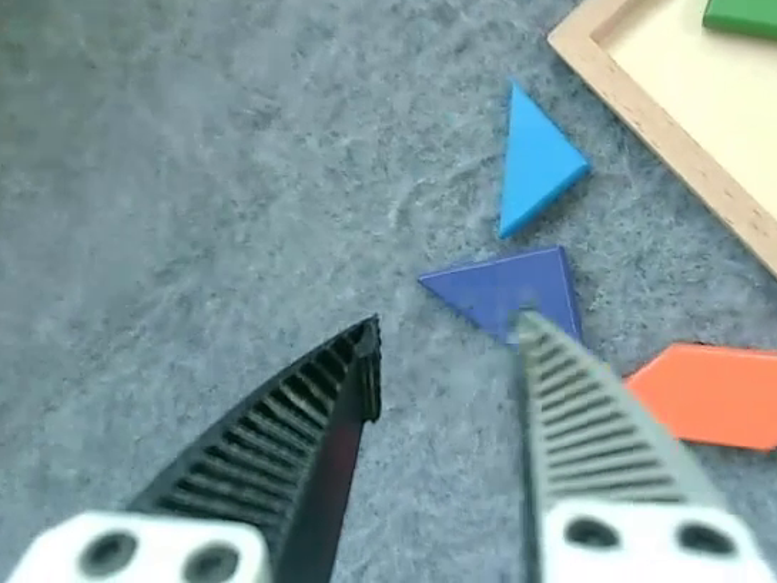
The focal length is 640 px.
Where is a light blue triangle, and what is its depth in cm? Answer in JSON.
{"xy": [536, 164], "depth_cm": 19.3}
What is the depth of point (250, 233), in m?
0.24
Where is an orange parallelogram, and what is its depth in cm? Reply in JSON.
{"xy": [746, 392], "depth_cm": 16.9}
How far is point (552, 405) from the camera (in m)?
0.10
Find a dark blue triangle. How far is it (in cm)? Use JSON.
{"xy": [512, 288], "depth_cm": 19.4}
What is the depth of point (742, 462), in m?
0.18
